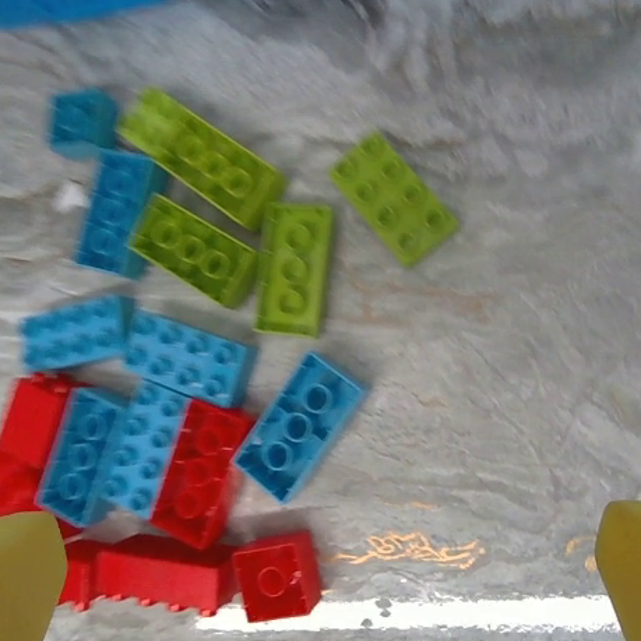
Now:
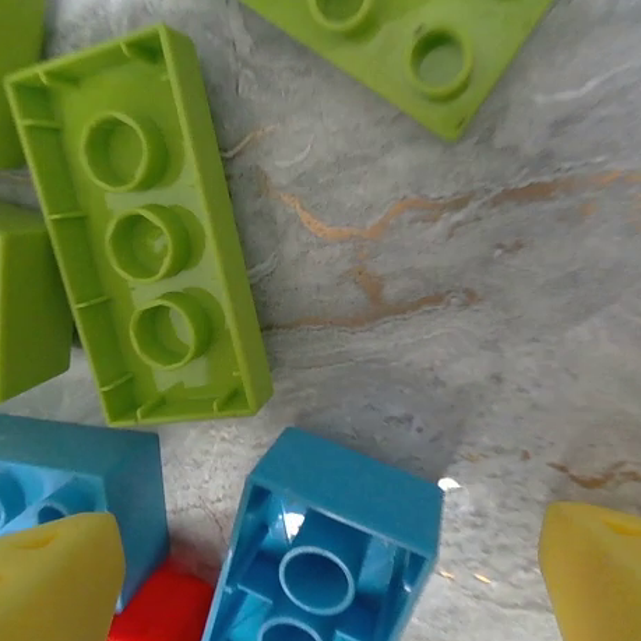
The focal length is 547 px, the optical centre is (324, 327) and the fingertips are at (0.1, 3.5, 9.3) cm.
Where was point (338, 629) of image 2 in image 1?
[317, 422]
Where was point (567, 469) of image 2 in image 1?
[418, 396]
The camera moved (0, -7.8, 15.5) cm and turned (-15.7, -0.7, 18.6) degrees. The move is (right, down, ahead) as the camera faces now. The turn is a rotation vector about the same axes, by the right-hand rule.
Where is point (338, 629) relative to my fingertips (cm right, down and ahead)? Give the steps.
In image 1: (317, 422)
Lens distortion: small
With the camera's turn undone = (317, 422) rotated by (15.7, 0.7, -18.6) degrees = (330, 270)
Parallax in y = 270 − 629 = -359 px
Pixels from centre = 270 − 327 = -57 px
Depth = (focal length × move down − pixels from centre × move ahead) ÷ parallax = (547 × (-7.8) − (-57) × 15.5) ÷ (-359) = (-4266.6 − (-883.5)) ÷ (-359) = -3383.1 ÷ (-359) = 9.4 cm
Right of the camera = (x − centre x) × depth ÷ focal length = (338 − 324) × 9.4 ÷ 547 = 0.2 cm
Down from the camera = (y − centre y) × depth ÷ focal length = (629 − 327) × 9.4 ÷ 547 = 5.2 cm
From the fingertips = (right, down, depth) − fingertips = (0.2, 5.2, 9.4) − (0.1, 3.5, 9.3) = (0.1, 1.7, 0.1) cm
Between the fingers? maybe
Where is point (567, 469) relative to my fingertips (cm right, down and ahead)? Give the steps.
In image 1: (418, 396)
Lens distortion: small
With the camera's turn undone = (418, 396) rotated by (15.7, 0.7, -18.6) degrees = (419, 212)
Parallax in y = 212 − 469 = -257 px
Pixels from centre = 212 − 327 = -115 px
Depth = (focal length × move down − pixels from centre × move ahead) ÷ parallax = (547 × (-7.8) − (-115) × 15.5) ÷ (-257) = (-4266.6 − (-1782.5)) ÷ (-257) = -2484.1 ÷ (-257) = 9.7 cm
Right of the camera = (x − centre x) × depth ÷ focal length = (567 − 324) × 9.7 ÷ 547 = 4.3 cm
Down from the camera = (y − centre y) × depth ÷ focal length = (469 − 327) × 9.7 ÷ 547 = 2.5 cm
From the fingertips = (right, down, depth) − fingertips = (4.3, 2.5, 9.7) − (0.1, 3.5, 9.3) = (4.2, -1.0, 0.4) cm
Between the fingers? maybe
